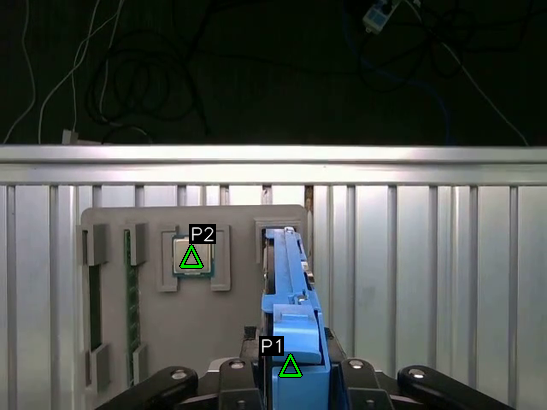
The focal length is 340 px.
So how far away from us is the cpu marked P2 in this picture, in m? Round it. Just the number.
0.30
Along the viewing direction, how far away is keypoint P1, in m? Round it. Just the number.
0.11
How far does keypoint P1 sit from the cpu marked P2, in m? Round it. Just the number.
0.20
